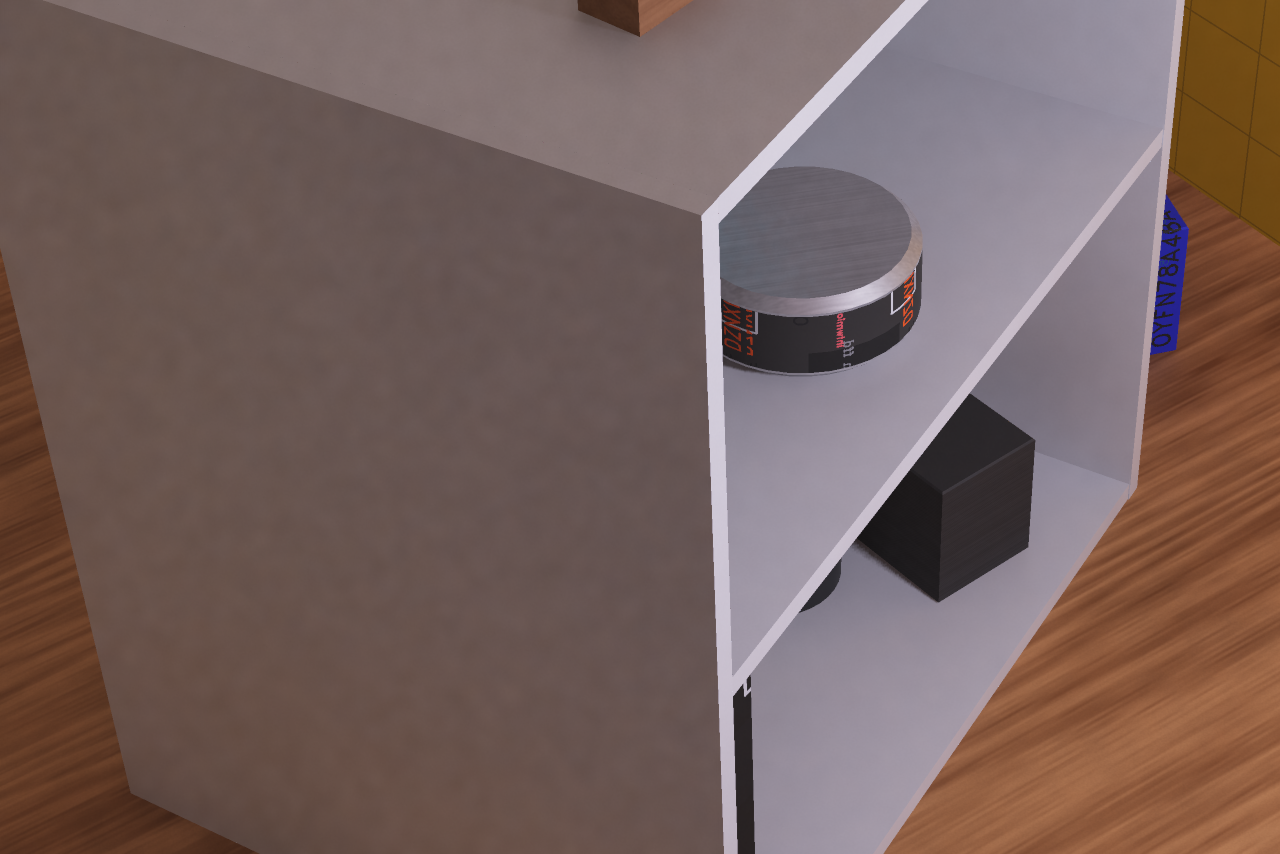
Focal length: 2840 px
**How much distance separates the camera from the box at (959, 503) in centimetres? A rough figure will do. Tell me briefly.**
Around 114 cm.

**Estimate the distance between the camera and the can at (817, 273). Give it in centimetres. A rough figure will do. Tell me briefly.**
Estimated at 98 cm.

**Let me know the depth of the spot at pixel (779, 797). Give it in centimetres. A rough figure will do. Answer in a sentence.**
It's roughly 109 cm from the lens.

**Guess how far the spot at pixel (180, 157) is from the lens. Give it in centimetres. A rough figure will do. Tell me briefly.**
86 cm or so.

**What distance separates the box at (959, 503) from the can at (817, 273) in centimetres? A rough figure will do. Answer in a sentence.**
They're about 19 cm apart.

**Tell me the distance between the spot at pixel (803, 781) and the spot at pixel (1162, 101). Give it in centimetres. A rough figure will do. Tell me briefly.**
Approximately 30 cm.

**What is the depth separation between the spot at pixel (447, 140) and the spot at pixel (34, 616), the farther of the two in centimetres? A rough figure will do. Answer in a sentence.**
It's 41 cm farther away.

